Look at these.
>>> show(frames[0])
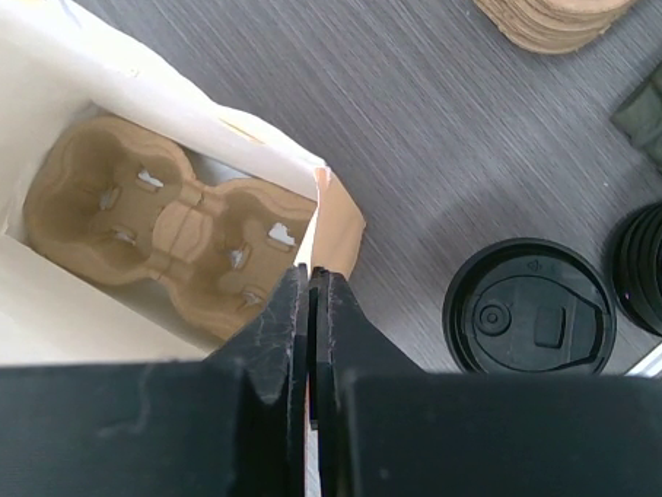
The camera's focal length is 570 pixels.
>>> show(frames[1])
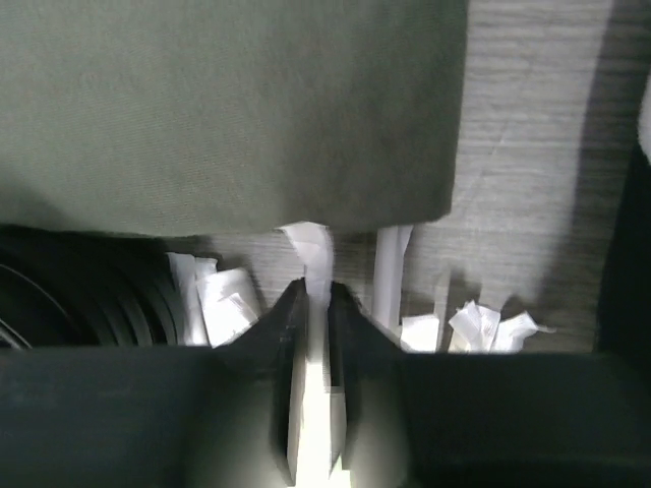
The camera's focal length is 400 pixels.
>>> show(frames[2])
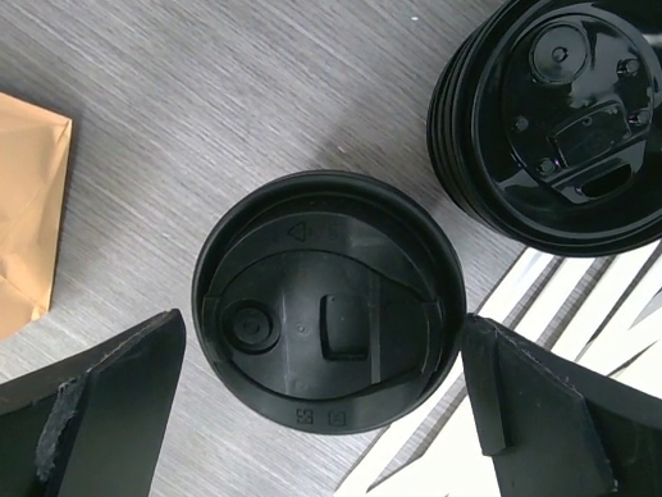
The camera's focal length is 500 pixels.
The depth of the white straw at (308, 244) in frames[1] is 0.121 m.
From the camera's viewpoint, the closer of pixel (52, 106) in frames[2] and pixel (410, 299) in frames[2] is pixel (410, 299) in frames[2].
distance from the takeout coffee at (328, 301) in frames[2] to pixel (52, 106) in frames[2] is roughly 0.194 m
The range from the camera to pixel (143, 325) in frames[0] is 0.347 m.
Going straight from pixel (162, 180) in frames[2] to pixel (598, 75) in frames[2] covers 0.193 m.
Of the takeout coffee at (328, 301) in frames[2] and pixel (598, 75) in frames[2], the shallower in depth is the takeout coffee at (328, 301) in frames[2].
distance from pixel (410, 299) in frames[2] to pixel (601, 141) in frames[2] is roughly 0.092 m
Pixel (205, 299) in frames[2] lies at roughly 0.146 m from the camera.
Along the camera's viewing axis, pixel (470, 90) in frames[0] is 0.398 m out.
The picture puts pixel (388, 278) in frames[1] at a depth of 0.134 m.
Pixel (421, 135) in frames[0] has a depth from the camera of 0.401 m.
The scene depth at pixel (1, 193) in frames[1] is 0.121 m.
